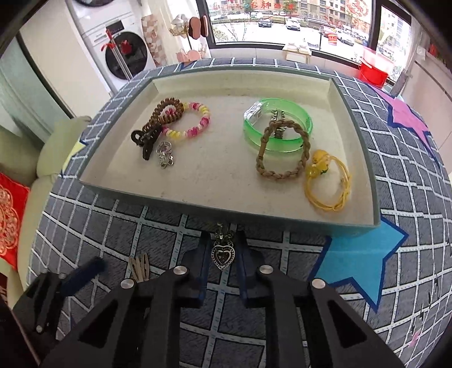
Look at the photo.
> Up or down: where is the heart pendant in the image relative to the shallow tray seen at x=214, y=178?
down
> Does the heart pendant measure over 4 centimeters across? Return a boolean.
false
